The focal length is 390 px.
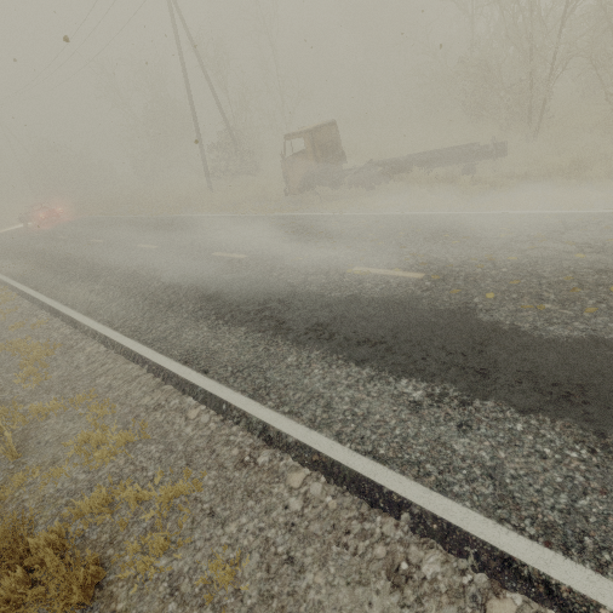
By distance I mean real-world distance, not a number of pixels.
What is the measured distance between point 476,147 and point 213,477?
12.9m

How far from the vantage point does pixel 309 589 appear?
3051mm

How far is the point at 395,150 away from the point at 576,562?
19776 mm

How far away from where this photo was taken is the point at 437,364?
4.62 m

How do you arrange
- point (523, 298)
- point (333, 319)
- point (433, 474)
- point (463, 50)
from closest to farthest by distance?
point (433, 474)
point (523, 298)
point (333, 319)
point (463, 50)

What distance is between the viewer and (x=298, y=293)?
7.28 meters

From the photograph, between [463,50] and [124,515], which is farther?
[463,50]

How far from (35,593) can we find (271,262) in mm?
7009

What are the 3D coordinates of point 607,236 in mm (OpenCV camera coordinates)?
(5009, -1160, 6349)

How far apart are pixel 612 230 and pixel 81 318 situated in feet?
36.4

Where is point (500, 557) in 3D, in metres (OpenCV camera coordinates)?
(1.42, 1.83, 2.79)

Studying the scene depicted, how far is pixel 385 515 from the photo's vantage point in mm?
3370

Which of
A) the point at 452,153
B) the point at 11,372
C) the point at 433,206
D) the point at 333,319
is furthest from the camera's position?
the point at 452,153

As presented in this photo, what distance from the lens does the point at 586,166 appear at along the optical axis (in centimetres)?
1015

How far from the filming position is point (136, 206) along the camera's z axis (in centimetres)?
2681

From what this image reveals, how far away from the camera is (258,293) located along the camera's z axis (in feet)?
25.5

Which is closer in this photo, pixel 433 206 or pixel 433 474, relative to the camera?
pixel 433 474

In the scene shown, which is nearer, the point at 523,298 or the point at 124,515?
the point at 124,515

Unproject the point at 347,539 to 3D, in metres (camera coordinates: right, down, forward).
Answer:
(0.35, 1.99, 3.30)

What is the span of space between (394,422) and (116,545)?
3012 mm

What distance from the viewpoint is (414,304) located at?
589 cm

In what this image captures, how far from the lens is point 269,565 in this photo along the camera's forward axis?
10.8ft
